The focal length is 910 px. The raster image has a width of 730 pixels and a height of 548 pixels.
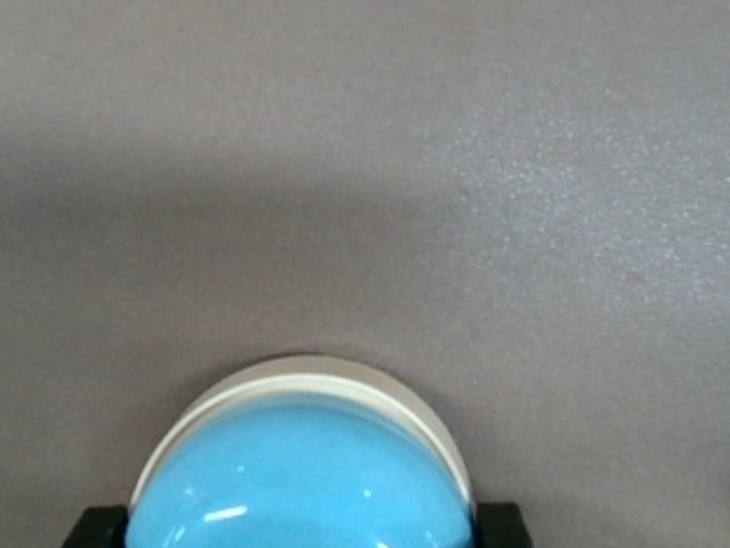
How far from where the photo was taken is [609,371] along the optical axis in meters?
0.17

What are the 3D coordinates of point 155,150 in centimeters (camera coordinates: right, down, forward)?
(-3.9, -2.3, 16.6)

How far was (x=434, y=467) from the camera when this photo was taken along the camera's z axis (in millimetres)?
144

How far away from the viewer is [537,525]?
171 mm

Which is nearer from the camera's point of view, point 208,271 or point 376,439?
point 376,439

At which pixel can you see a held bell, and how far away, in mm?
(309, 502), 132 mm

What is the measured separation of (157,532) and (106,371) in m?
0.04

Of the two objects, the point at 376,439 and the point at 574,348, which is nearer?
the point at 376,439

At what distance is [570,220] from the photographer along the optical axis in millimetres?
168

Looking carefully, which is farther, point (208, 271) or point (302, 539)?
point (208, 271)

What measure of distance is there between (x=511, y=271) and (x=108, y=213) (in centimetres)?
7.5

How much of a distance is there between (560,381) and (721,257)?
3.8 centimetres

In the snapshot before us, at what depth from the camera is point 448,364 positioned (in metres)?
0.17

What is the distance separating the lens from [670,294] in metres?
0.17

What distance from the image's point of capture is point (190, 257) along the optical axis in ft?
0.55

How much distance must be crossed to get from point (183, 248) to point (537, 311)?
0.07 metres

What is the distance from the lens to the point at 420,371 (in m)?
0.17

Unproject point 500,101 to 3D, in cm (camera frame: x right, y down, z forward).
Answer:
(2.5, -3.2, 16.6)
